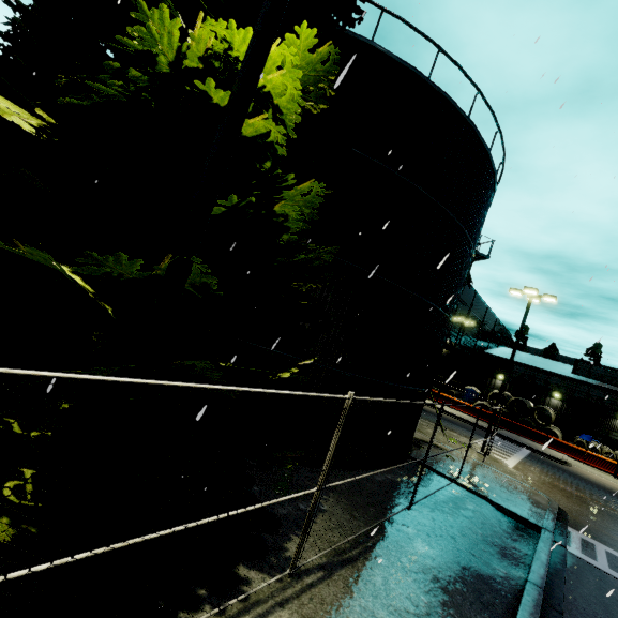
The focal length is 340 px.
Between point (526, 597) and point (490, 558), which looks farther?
point (490, 558)

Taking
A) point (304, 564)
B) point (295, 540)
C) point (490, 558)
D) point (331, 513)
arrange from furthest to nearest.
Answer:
point (490, 558) → point (331, 513) → point (295, 540) → point (304, 564)

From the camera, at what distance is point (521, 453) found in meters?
25.1

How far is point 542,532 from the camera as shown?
1052cm

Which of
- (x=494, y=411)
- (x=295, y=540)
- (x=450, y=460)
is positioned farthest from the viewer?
(x=494, y=411)

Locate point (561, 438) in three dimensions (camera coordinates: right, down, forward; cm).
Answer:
(2476, 1267, 3267)

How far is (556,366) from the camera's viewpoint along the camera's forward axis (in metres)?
44.0

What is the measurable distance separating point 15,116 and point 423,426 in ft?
76.0

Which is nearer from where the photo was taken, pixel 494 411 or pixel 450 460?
pixel 450 460

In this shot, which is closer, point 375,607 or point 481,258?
point 375,607

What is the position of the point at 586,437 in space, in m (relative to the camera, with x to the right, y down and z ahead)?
(27.29, 12.63, 32.74)

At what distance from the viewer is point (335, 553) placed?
6.58 m

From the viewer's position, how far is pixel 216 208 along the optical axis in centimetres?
428

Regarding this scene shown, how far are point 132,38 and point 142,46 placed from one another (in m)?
2.18

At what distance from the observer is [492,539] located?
979 centimetres

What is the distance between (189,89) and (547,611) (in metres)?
11.4

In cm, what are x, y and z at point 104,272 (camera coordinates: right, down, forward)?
(-220, -39, 378)

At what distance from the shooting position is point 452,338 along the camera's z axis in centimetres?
4311

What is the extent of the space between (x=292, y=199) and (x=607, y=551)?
16.0m

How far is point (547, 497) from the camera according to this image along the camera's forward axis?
14695 millimetres

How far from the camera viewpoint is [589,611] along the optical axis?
25.1ft

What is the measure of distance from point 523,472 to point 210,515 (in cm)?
1970

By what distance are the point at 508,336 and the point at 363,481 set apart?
70205 millimetres
